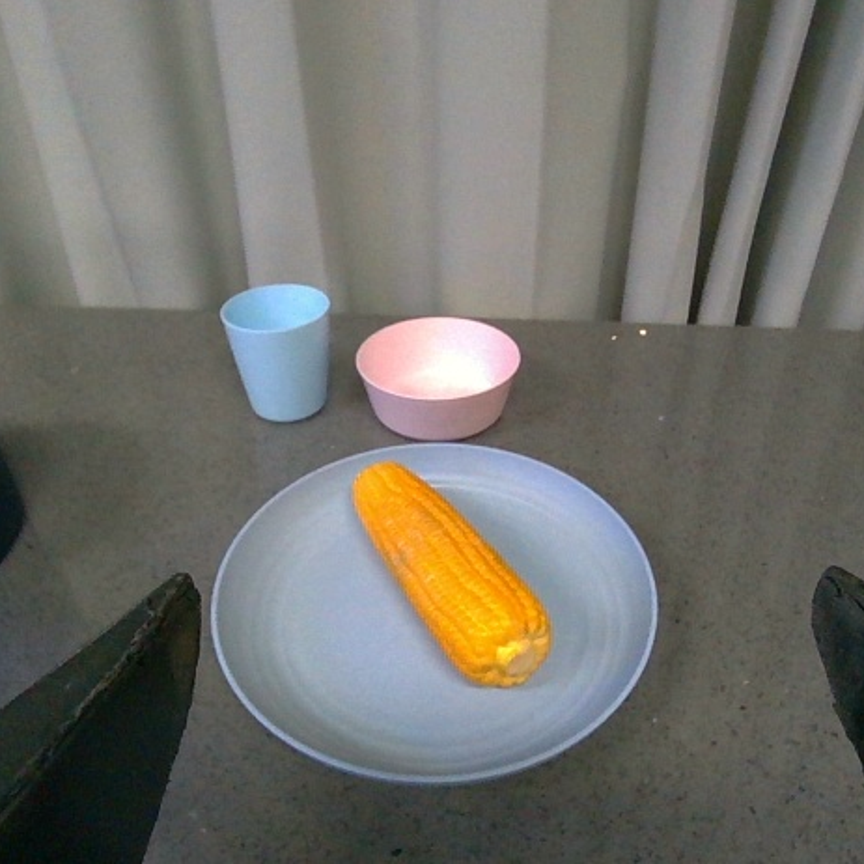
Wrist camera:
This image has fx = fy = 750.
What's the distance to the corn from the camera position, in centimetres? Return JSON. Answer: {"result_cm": 35.8}
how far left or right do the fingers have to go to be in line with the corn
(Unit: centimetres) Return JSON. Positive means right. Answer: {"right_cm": -0.4}
